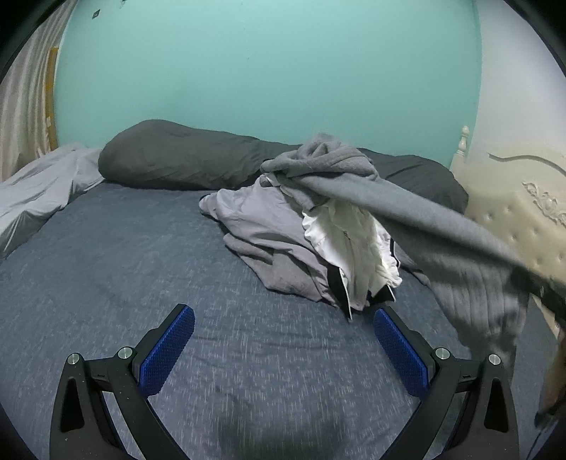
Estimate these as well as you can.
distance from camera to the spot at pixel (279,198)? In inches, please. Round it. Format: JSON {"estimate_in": 21}
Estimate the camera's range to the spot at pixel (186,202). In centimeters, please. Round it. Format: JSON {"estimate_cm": 69}
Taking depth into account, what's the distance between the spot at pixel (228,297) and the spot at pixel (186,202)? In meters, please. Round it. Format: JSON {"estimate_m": 0.44}
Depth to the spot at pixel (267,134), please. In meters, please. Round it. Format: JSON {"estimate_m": 0.98}
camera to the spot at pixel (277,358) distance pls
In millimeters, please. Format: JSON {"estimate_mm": 323}
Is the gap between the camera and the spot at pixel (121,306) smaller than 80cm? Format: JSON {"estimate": true}
